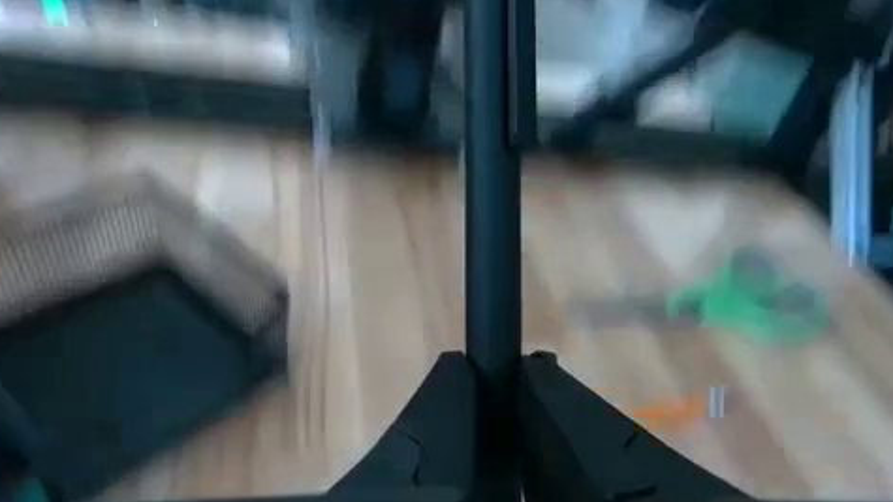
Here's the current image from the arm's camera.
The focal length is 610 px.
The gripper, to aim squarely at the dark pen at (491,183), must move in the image up.
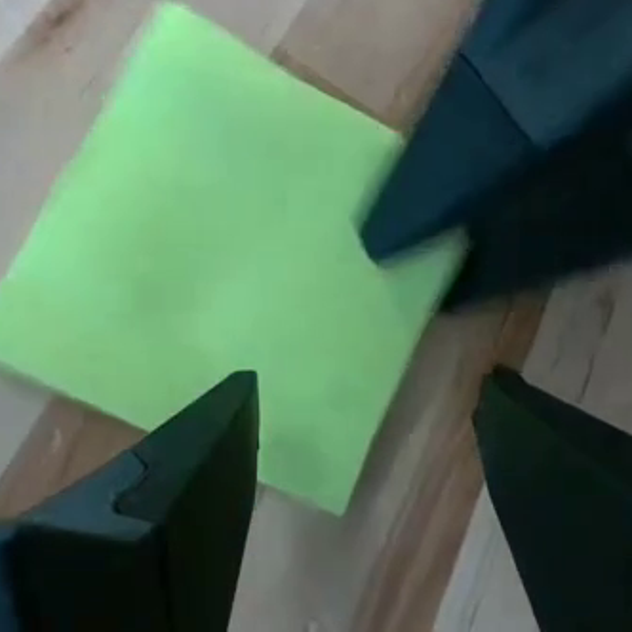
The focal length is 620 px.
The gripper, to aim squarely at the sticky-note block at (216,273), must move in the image up.
